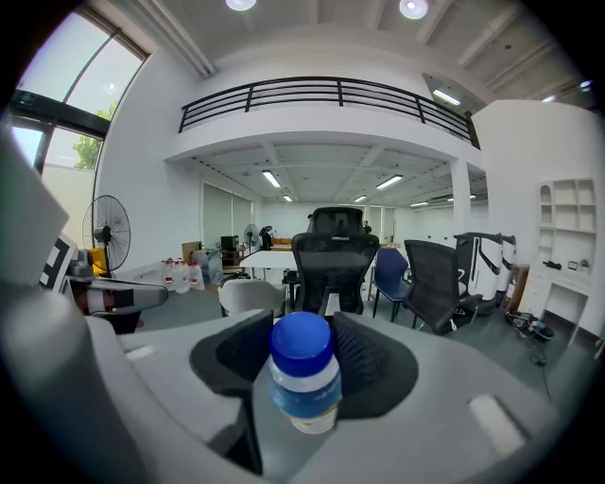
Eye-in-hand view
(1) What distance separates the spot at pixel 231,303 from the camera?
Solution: 773 millimetres
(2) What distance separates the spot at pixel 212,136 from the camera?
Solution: 1723 millimetres
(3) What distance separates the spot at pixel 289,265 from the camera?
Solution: 1174 millimetres
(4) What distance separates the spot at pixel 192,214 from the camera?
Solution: 2838 millimetres
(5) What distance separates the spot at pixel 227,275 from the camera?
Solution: 3365 millimetres
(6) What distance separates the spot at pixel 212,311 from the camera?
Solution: 1571 millimetres
